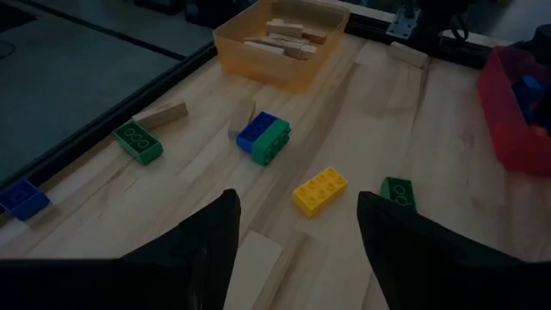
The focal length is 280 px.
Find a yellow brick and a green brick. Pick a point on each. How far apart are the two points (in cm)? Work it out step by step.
Yellow brick: at (324, 188), depth ≈ 33.3 cm
Green brick: at (136, 140), depth ≈ 36.1 cm
Offset across the image ≈ 24.6 cm
Depth offset = 36.1 - 33.3 = 2.8 cm
Total distance = sqrt(offset across the image^2 + depth offset^2) = sqrt(24.6^2 + 2.8^2) = 24.8 cm
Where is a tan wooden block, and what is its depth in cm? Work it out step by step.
Location: (165, 113)
Edge pixels: (139, 123), (185, 104)
Size in pixels = sqrt((185 - 139)^2 + (123 - 104)^2) = 50 px
Actual size ≈ 6.9 cm
Depth = focal length * actual size / size in pixels = 280 * 6.9 / 50 = 38.6 cm
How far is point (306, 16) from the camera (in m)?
0.64
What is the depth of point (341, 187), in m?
0.34
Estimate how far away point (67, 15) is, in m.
2.43
